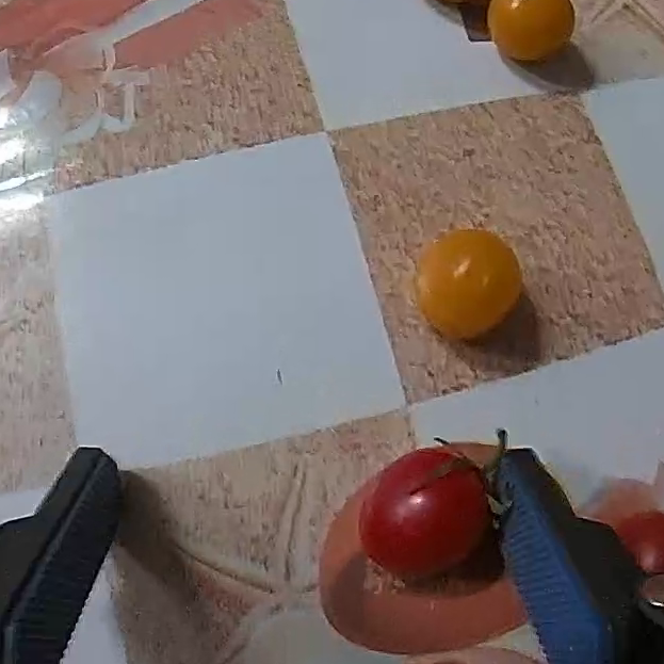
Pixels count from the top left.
The red cherry tomato at pixel (424, 517): how wide?
(A) 2.2 cm (B) 4.7 cm
=> A
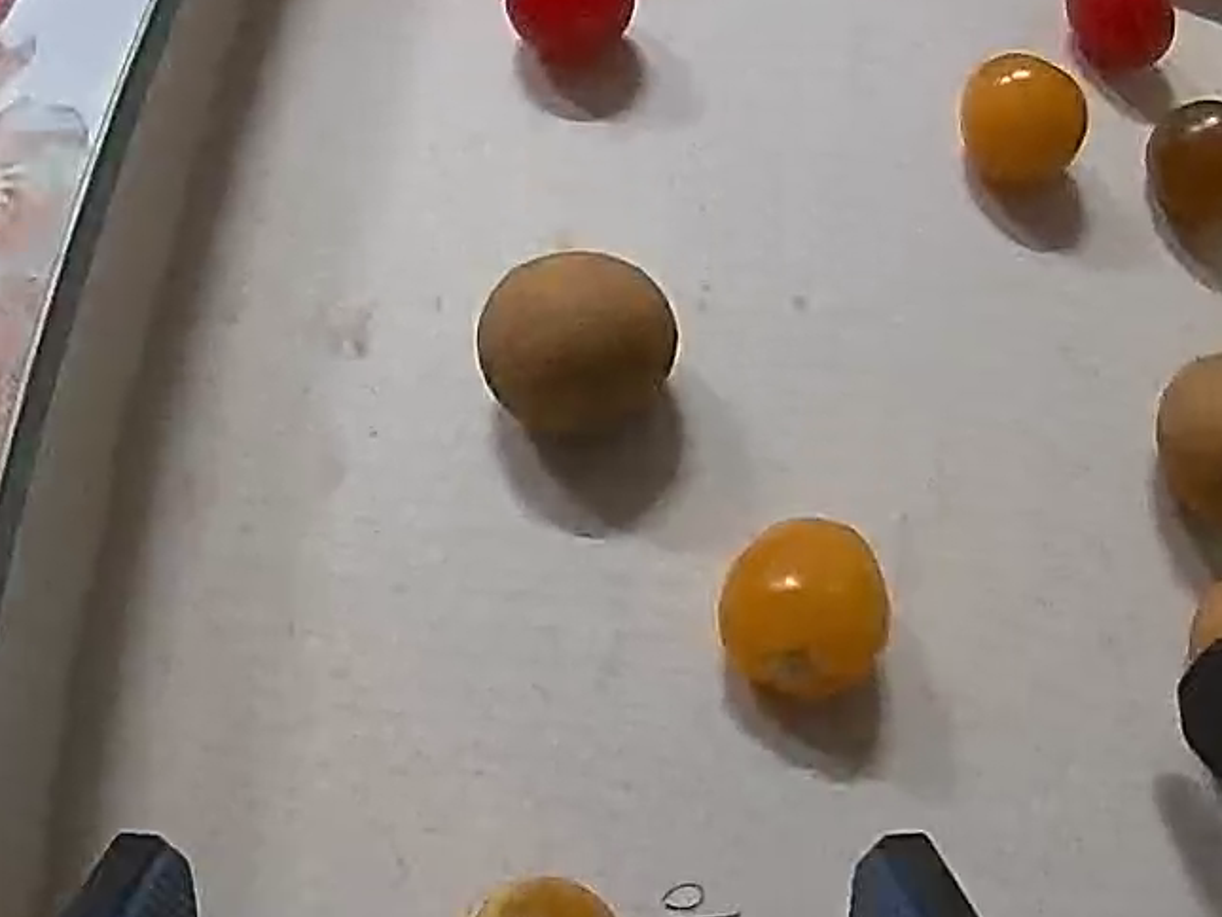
The round yellow-orange cherry tomato at pixel (802, 614): how wide?
=> 2.1 cm
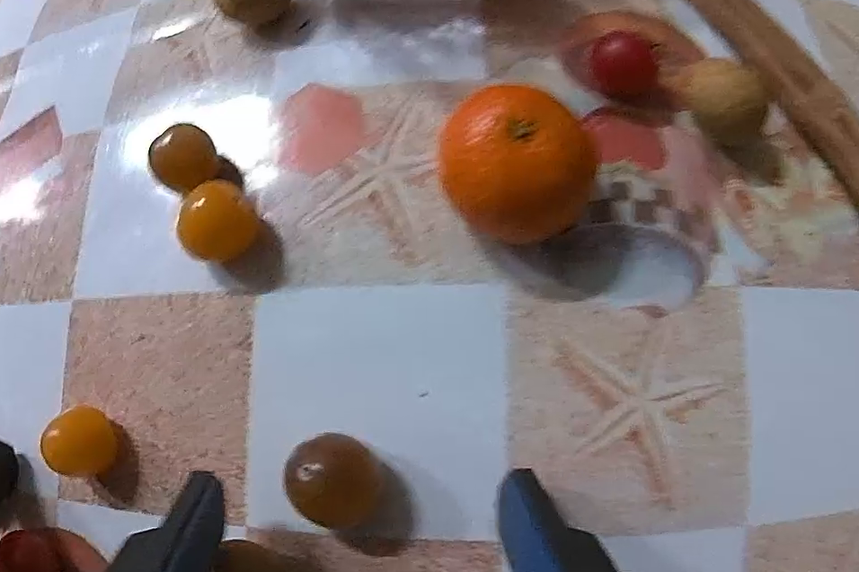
The brown glossy fruit at pixel (330, 473): how wide?
(A) 4.1 cm (B) 2.2 cm
=> B
